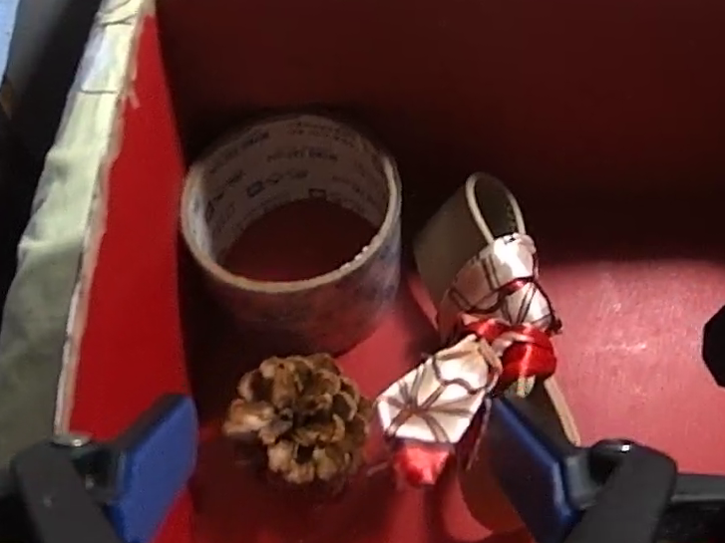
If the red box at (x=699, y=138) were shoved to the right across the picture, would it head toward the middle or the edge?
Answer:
the edge
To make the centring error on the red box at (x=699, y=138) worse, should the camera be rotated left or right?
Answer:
left
